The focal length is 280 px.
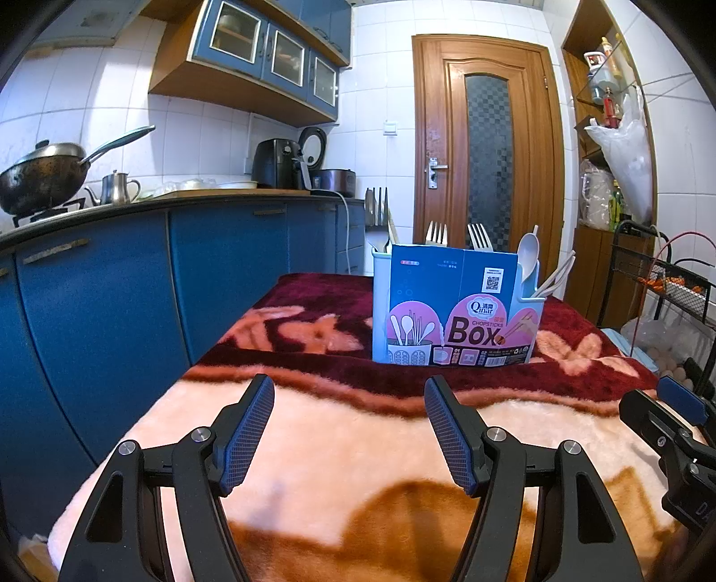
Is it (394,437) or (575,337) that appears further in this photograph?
(575,337)

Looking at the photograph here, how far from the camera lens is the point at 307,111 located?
1254 millimetres

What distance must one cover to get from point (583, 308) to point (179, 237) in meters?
1.48

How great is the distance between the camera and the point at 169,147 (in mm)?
827

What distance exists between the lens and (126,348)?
1.471 ft

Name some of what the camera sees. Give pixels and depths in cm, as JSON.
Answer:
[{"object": "blanket", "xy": [358, 469], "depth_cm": 15.1}]

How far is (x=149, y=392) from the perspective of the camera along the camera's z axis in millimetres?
508

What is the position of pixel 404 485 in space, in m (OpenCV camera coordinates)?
(0.031, 0.107, 0.139)

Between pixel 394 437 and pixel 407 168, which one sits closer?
pixel 394 437

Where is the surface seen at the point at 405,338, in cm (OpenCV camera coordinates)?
(5.1, 3.1, 26.2)

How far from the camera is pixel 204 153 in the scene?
1006mm

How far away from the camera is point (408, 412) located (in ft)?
0.66

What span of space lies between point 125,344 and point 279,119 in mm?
1495

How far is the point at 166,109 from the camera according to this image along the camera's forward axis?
2.416ft

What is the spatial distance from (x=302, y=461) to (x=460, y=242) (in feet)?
4.89

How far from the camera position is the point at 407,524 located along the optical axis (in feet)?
0.37

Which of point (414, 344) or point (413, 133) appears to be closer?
point (414, 344)

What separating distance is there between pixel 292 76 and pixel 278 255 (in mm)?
946
